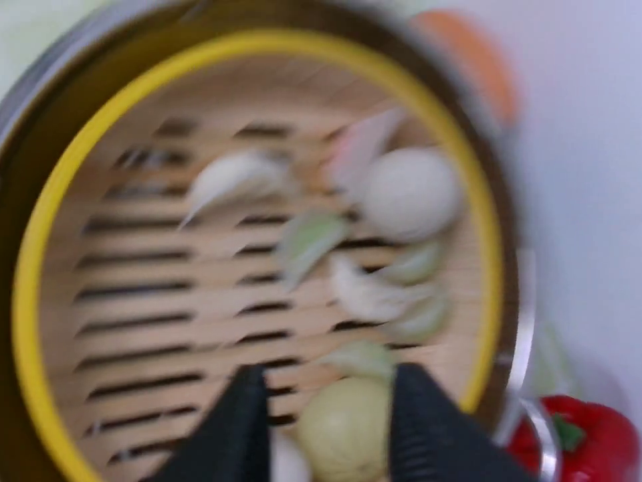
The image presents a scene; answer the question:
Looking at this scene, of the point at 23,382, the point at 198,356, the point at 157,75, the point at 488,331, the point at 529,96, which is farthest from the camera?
the point at 529,96

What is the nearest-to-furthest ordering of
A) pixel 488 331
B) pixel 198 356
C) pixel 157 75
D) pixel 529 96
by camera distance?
pixel 157 75
pixel 198 356
pixel 488 331
pixel 529 96

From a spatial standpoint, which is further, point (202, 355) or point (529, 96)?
point (529, 96)

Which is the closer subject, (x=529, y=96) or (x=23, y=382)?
(x=23, y=382)

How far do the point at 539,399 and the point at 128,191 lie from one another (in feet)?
0.886

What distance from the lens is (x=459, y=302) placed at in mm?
312

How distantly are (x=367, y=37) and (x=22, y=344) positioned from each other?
0.202 meters

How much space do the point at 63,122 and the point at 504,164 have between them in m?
0.211

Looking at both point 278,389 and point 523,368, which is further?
point 523,368

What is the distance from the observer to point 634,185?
1.016 feet

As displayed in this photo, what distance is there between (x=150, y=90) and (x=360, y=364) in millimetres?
153

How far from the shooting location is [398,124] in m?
0.298

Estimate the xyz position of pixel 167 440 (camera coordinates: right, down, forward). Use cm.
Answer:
(-6.8, 8.8, 26.6)

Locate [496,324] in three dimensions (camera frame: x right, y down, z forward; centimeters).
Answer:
(8.8, 4.2, 30.6)

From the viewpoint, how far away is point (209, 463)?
8.0cm

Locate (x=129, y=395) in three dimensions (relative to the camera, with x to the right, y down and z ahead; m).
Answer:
(-0.083, 0.067, 0.261)

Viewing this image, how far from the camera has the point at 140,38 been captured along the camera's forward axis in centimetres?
24.9

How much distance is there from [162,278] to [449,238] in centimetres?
14.6

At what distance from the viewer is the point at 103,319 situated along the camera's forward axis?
0.256 meters

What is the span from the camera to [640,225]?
320mm

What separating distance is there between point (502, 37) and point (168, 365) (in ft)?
0.795

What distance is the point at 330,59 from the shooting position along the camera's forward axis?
0.920 ft

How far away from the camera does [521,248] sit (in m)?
0.317
